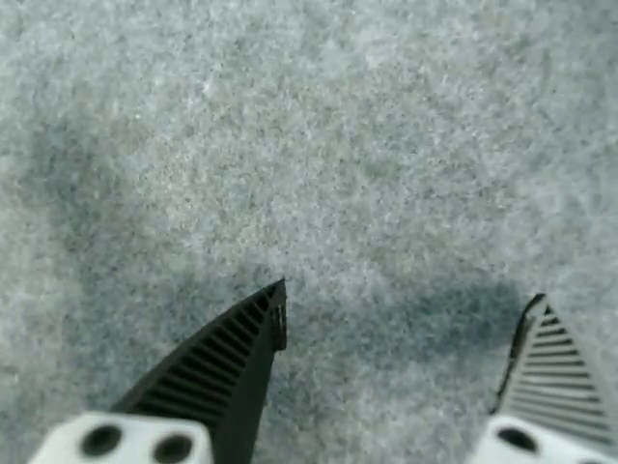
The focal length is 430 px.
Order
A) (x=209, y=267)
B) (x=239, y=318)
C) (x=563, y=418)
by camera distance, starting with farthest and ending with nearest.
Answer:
(x=209, y=267), (x=239, y=318), (x=563, y=418)

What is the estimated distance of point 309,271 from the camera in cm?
13.0

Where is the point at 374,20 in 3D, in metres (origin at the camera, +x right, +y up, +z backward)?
(0.019, 0.061, -0.127)

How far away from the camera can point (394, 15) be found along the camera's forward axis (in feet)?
0.412

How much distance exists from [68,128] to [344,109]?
9.1 cm

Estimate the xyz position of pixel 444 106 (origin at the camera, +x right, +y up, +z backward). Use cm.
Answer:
(3.9, 3.5, -12.4)

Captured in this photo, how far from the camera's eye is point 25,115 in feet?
0.480

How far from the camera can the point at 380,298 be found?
0.412 ft

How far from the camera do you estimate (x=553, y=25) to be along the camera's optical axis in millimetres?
119

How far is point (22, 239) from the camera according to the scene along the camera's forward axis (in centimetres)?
14.7

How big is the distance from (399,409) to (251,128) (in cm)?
9.3

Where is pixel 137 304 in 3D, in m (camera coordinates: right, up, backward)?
(-0.055, -0.023, -0.140)

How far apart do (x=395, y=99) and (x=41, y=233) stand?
0.122 metres

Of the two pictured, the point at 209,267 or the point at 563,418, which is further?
the point at 209,267

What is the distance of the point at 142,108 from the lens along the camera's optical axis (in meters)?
0.139

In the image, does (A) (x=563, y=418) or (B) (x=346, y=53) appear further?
(B) (x=346, y=53)

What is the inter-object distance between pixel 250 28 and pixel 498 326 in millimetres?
113

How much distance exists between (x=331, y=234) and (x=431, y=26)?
6.5cm

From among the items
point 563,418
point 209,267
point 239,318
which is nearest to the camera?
point 563,418

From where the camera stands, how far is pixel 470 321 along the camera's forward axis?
4.76 inches

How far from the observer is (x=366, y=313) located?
0.126 metres

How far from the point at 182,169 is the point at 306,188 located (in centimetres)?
4.0
